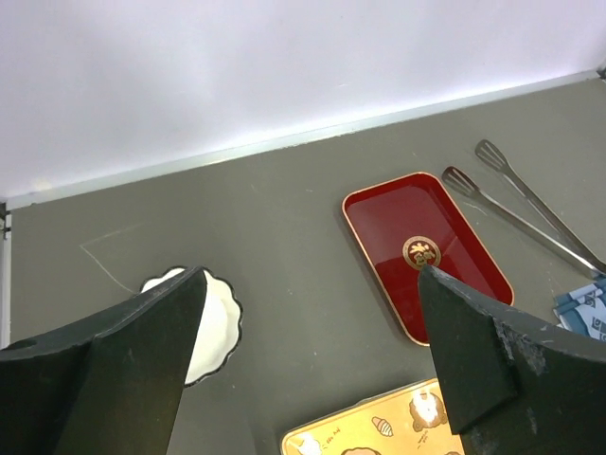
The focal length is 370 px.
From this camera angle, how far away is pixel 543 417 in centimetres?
6.8

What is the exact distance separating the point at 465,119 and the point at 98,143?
2.004 feet

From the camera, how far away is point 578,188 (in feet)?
2.024

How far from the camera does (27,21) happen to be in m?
0.365

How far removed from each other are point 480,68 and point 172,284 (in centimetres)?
71.6

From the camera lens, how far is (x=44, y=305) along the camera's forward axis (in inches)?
18.45

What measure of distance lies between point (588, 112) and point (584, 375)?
33.80 inches

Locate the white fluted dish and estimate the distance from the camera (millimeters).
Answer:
(216, 318), 440 millimeters

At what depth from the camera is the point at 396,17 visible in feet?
1.669

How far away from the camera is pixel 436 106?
0.689 meters

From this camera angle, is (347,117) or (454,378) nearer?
(454,378)

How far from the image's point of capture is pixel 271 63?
1.652 ft

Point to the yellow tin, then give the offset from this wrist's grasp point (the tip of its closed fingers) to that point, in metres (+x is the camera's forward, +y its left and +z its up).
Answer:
(379, 431), offset (0.227, -0.072, -0.189)

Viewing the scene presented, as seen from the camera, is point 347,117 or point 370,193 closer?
point 370,193

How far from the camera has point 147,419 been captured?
9.9cm

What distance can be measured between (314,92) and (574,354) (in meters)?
0.566

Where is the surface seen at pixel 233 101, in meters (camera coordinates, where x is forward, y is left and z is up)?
(0.539, 0.109, 0.184)

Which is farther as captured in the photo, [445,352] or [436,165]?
[436,165]

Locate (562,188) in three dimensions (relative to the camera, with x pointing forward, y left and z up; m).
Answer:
(0.615, -0.428, 0.067)

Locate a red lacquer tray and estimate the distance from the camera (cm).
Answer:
(426, 250), 53.8 cm
